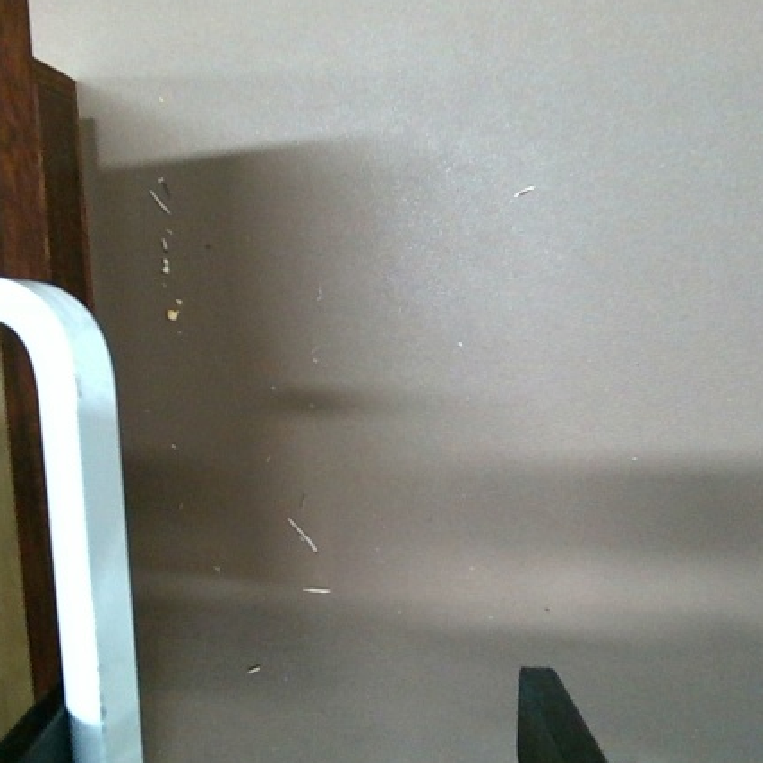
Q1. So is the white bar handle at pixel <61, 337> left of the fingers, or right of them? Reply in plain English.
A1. The lateral correction needed for the white bar handle at pixel <61, 337> is to the left.

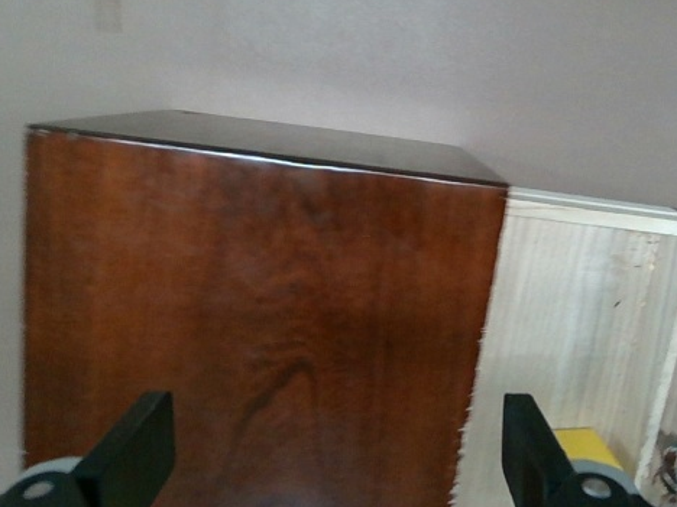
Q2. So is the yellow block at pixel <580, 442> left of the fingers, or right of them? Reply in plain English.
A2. The lateral correction needed for the yellow block at pixel <580, 442> is to the right.

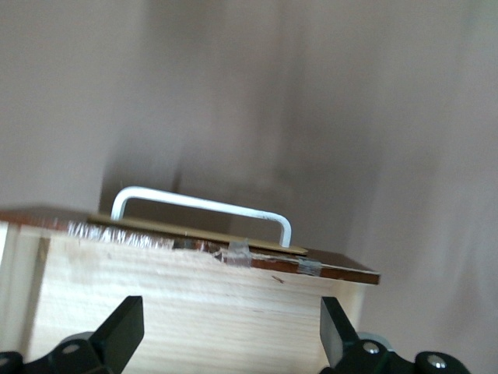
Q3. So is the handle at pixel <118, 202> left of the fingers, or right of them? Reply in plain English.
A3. The lateral correction needed for the handle at pixel <118, 202> is to the left.

